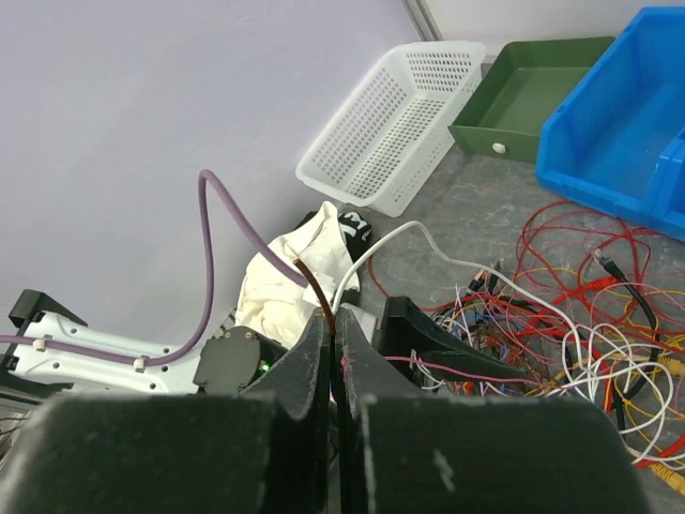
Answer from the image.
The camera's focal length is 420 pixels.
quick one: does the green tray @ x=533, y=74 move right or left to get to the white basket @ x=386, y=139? Left
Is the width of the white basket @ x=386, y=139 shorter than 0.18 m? No
